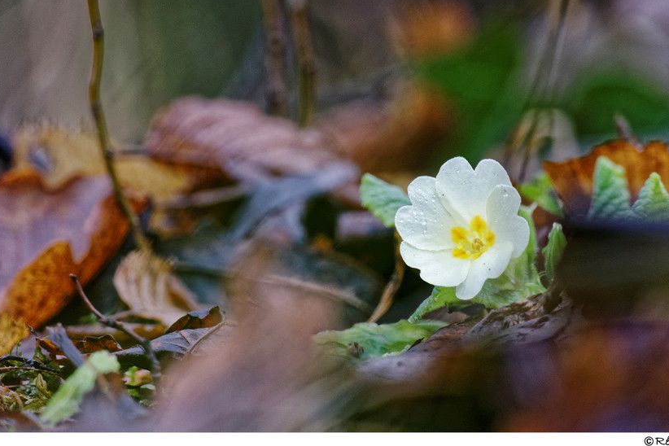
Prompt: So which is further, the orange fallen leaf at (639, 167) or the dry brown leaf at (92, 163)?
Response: dry brown leaf

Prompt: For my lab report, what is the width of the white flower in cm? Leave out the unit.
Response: 2.8

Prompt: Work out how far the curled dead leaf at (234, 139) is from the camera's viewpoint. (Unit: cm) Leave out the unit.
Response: 27.8

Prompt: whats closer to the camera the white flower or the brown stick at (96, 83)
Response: white flower

